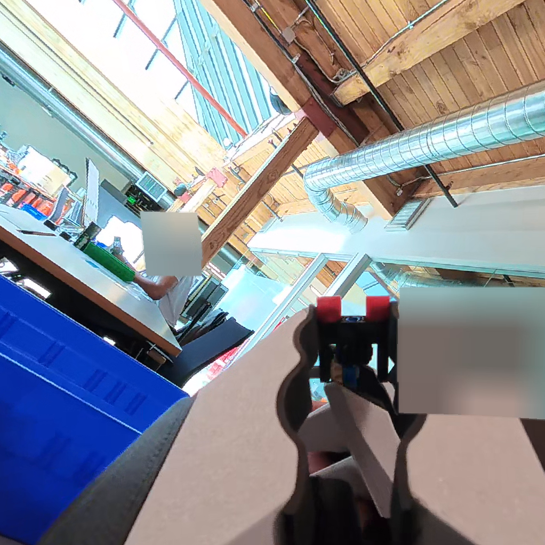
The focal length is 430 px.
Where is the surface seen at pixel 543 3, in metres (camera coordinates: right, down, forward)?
(1.587, -1.518, 2.578)

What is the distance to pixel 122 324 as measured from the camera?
1.55m

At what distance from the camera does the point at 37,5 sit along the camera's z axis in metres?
6.03

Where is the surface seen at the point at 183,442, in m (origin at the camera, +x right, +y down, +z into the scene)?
(-0.017, 0.033, 0.082)

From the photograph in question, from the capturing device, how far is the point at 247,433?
82 millimetres

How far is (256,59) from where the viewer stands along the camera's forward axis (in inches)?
168.22

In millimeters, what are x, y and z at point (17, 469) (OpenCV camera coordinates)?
(-156, 127, 283)

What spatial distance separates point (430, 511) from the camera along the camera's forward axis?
0.195 ft

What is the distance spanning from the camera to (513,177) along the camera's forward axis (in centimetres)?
336.1

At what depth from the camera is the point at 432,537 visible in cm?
5.8

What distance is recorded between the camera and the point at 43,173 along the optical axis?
18.784 ft

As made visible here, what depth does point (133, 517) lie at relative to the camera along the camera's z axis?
0.221 ft
